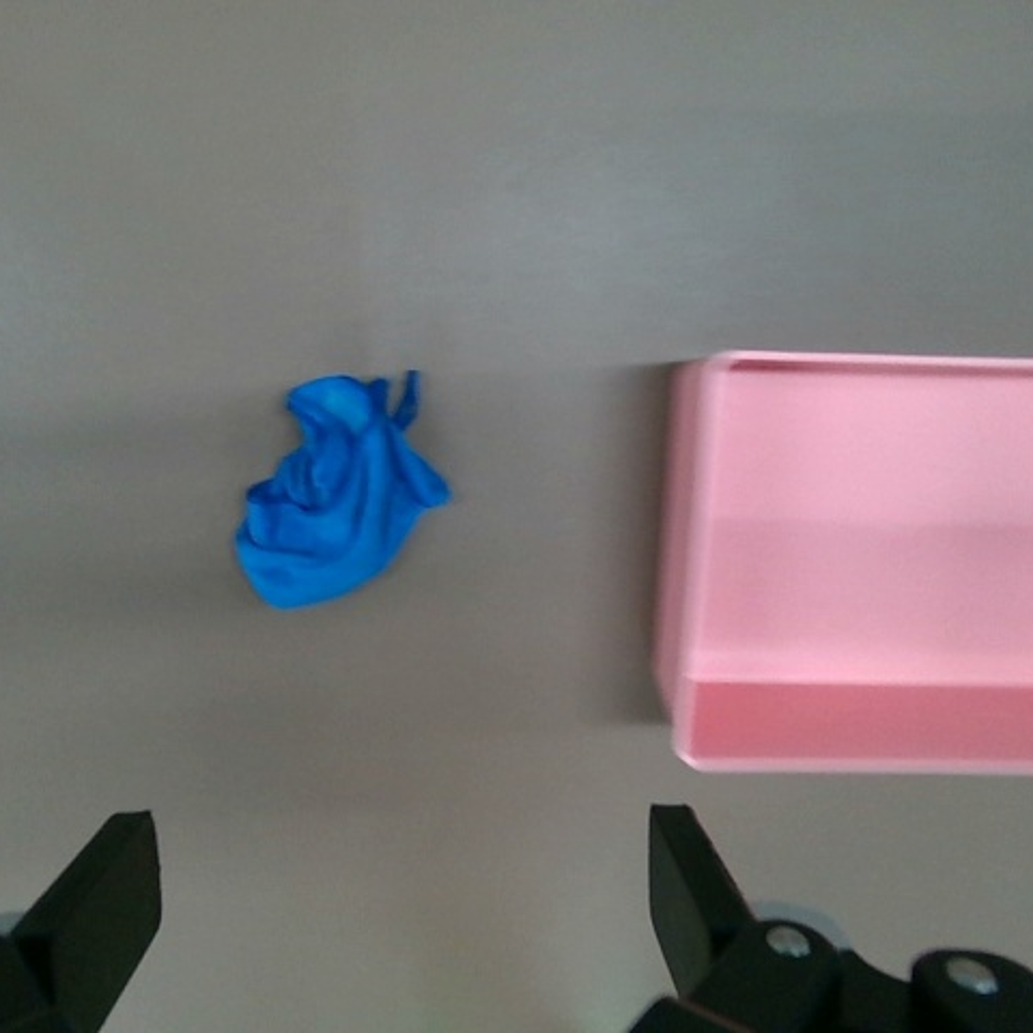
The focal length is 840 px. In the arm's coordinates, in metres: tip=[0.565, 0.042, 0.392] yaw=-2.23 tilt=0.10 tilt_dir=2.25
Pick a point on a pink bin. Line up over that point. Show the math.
Pink bin: pixel (904, 754)
Where the gripper would land: (450, 482)
Gap right in the image: about 0.271 m
Gap up in the image: about -0.153 m
Image right, in the arm's axes = (cos(yaw), sin(yaw)) = (cos(-2.23), sin(-2.23)) = (-0.612, -0.790)
Image up, in the arm's axes = (-sin(yaw), cos(yaw)) = (0.790, -0.612)
Move = gap right * image right + gap up * image up = 0.271 * (-0.612, -0.790) + (-0.153) * (0.790, -0.612) = (-0.287, -0.120) m
Goal = tip + move = (0.565, 0.042) + (-0.287, -0.120) = (0.278, -0.078) m
Length of the move = sqrt((-0.287)^2 + (-0.120)^2) = 0.311 m
Lined up to begin with (within 0.02 m)? 0.311 >= 0.02, so no
